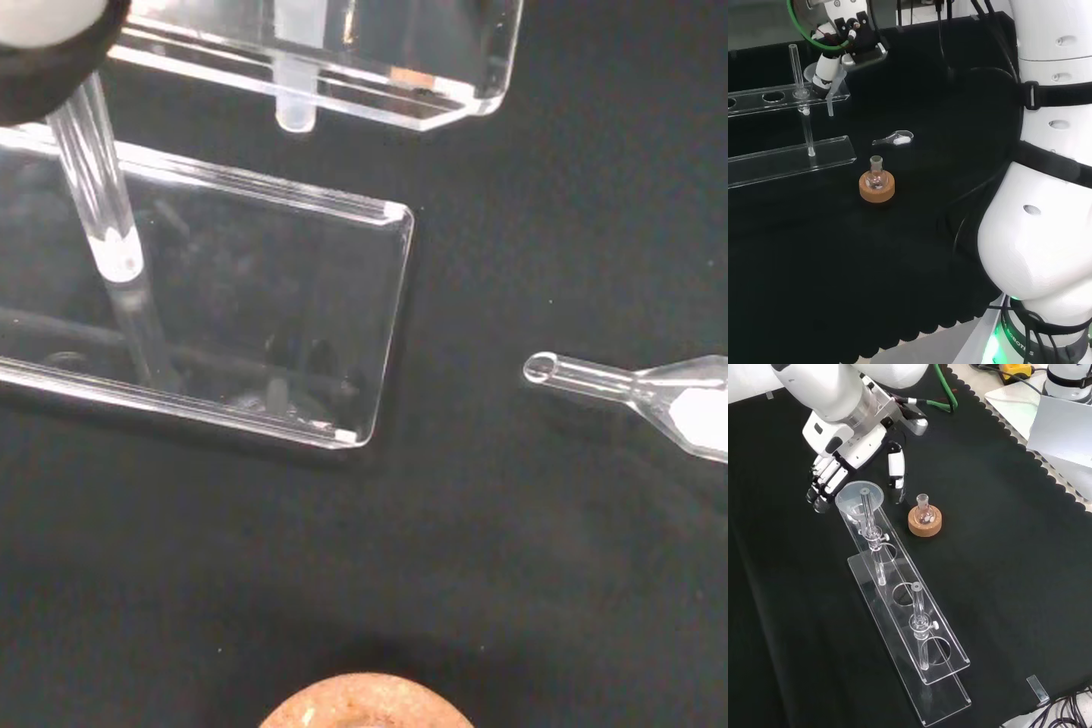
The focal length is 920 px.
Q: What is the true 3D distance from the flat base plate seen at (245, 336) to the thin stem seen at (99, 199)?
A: 7.2 centimeters
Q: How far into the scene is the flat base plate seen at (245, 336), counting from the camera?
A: 32.5 centimeters
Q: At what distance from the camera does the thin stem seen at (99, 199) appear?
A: 27.9 centimeters
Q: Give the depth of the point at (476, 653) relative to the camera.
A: 29.6 centimeters
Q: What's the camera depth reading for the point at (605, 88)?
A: 38.2 centimeters
